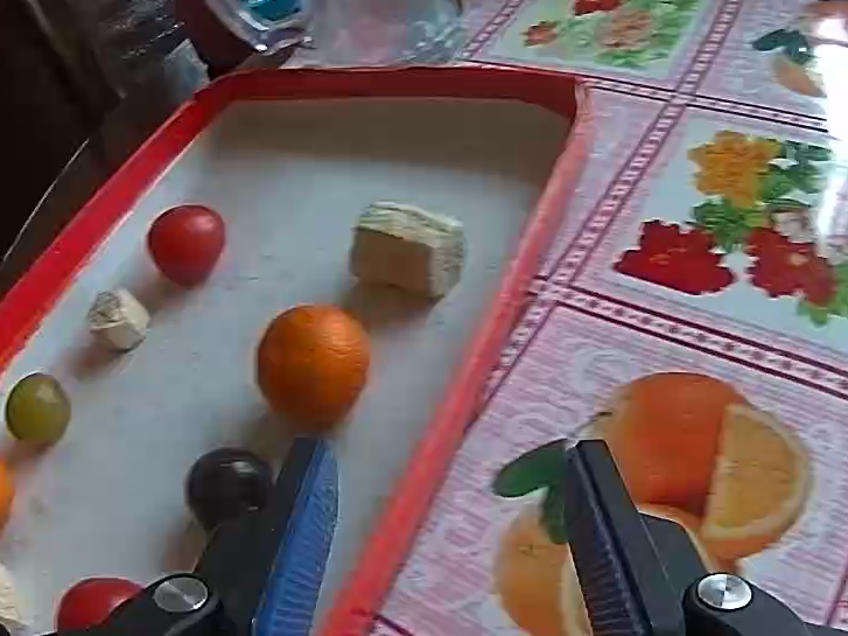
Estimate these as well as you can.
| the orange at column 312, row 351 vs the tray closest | the orange |
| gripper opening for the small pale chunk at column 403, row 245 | 27mm |
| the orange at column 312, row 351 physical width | 34mm |
